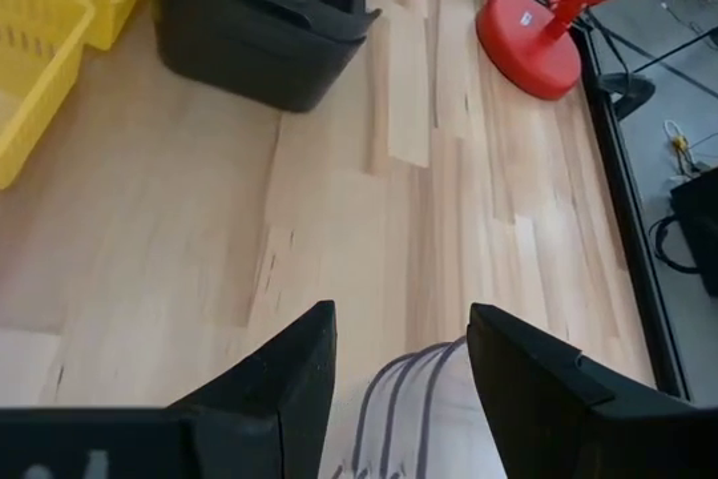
From where the fingers are now, what move reaches the yellow basket @ (13, 39)? Give all three directions. Tell me briefly.
Head 223 mm to the left, 80 mm up and 188 mm forward.
